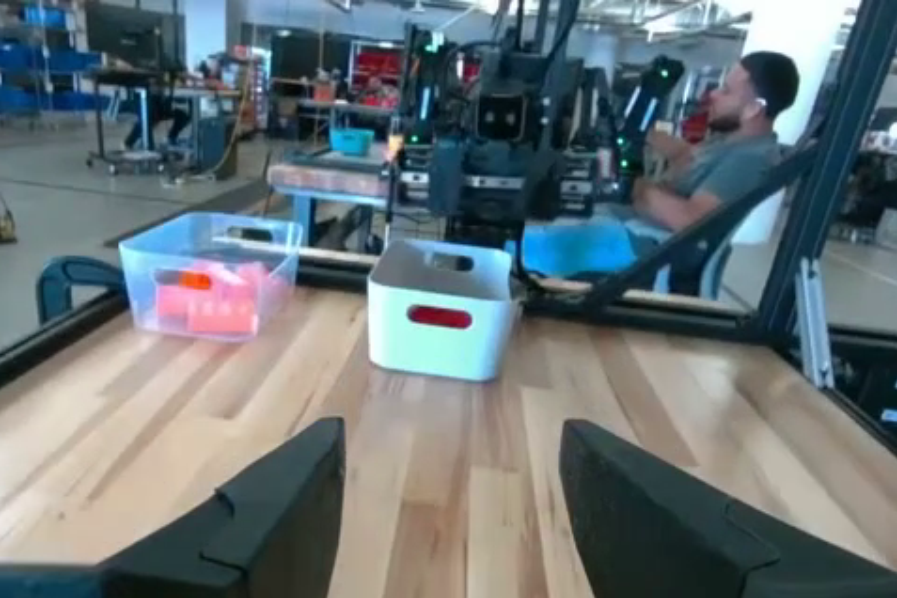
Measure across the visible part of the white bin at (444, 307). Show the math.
Physical size ≈ 12.7 cm
Edges: (370, 299), (513, 319)
Size in pixels = sqrt((513 - 370)^2 + (319 - 299)^2) = 144 px
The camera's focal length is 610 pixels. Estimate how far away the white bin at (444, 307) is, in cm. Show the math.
Depth = focal length * physical size / size in pixels = 610 * 12.7 / 144 = 53.8 cm
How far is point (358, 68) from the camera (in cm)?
402.9
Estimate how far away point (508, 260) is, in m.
0.691
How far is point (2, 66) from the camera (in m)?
3.953
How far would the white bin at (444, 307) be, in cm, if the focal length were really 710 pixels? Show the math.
Depth = focal length * physical size / size in pixels = 710 * 12.7 / 144 = 62.6 cm
